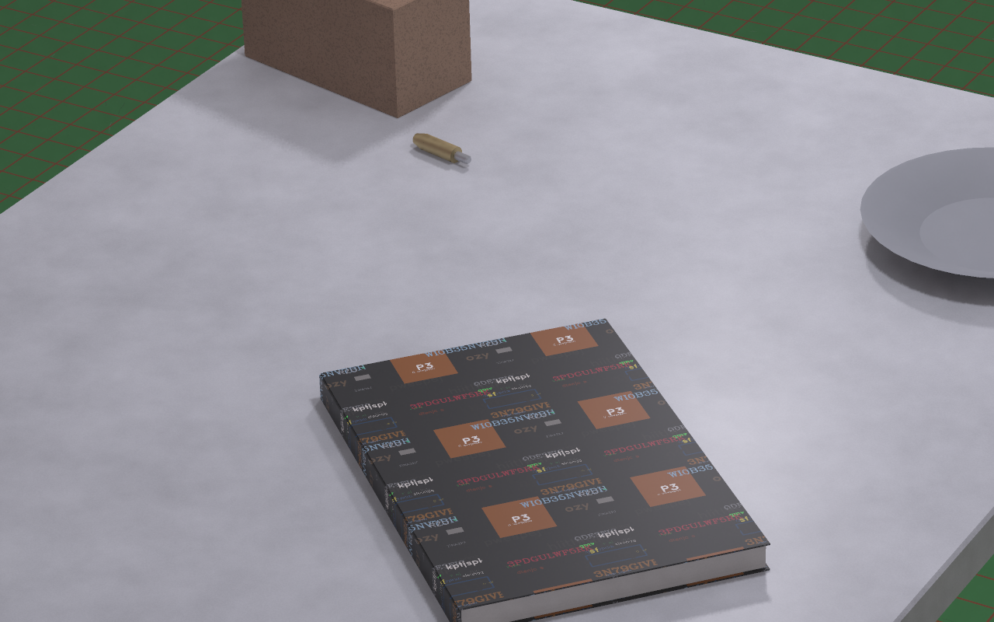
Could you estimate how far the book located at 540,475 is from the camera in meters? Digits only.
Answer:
2.02
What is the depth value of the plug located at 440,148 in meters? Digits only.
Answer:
2.37
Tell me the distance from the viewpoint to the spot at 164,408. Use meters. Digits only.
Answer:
2.12
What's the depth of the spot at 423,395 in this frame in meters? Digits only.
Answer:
2.10
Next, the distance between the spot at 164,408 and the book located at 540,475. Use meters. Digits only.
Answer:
0.23
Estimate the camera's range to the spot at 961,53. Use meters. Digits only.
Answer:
4.10
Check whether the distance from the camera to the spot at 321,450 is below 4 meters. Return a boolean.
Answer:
true
